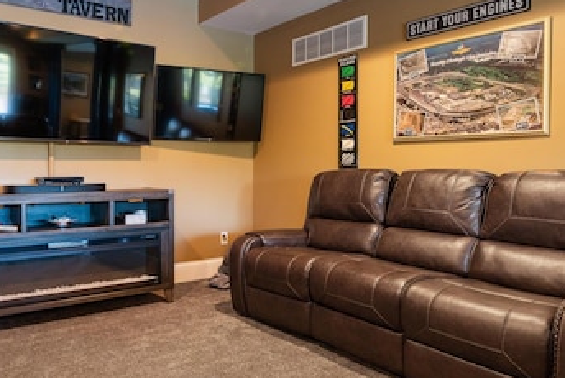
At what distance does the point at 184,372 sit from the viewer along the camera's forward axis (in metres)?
2.33

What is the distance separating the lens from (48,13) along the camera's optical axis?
320 cm

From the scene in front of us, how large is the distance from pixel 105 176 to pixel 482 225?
8.79ft

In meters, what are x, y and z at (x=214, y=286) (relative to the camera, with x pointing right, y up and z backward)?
(-0.63, -0.86, -4.00)

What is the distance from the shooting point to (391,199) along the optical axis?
3166 millimetres

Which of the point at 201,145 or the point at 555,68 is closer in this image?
the point at 555,68

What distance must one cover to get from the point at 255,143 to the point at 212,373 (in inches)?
106

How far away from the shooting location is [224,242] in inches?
177

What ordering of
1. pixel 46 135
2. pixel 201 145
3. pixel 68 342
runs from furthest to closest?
pixel 201 145 → pixel 46 135 → pixel 68 342

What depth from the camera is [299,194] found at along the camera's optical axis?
13.8 feet

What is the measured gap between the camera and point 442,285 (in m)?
2.35

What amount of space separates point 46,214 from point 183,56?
1.88m

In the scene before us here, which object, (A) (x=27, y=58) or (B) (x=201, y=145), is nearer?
(A) (x=27, y=58)

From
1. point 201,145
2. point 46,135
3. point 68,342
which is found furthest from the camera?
point 201,145

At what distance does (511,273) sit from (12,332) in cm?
284

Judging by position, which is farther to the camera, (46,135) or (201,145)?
(201,145)

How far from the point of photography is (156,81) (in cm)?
371

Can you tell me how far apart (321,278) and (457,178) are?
3.27ft

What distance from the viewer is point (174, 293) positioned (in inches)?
147

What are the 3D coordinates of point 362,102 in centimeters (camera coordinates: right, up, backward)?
(58, 68, -369)

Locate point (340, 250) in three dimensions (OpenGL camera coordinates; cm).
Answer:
(36, -41, -322)

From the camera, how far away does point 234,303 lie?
327 cm

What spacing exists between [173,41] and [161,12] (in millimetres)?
278
